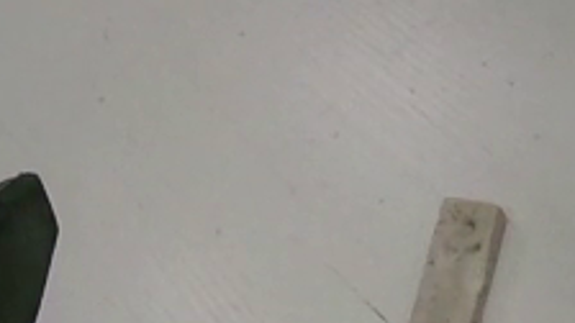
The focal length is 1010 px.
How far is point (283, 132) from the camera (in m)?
0.393
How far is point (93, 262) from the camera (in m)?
0.405
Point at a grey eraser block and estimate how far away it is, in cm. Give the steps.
Pixel: (455, 280)
Opposite edges: (423, 275), (487, 291)
Size in the image = sqrt((487 - 423)**2 + (291 - 275)**2) = 66 px
True size ~ 2.2 cm
Distance = focal length * true size / size in the image = 1010 * 2.2 / 66 = 33.7 cm
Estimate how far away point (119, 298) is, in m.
0.391
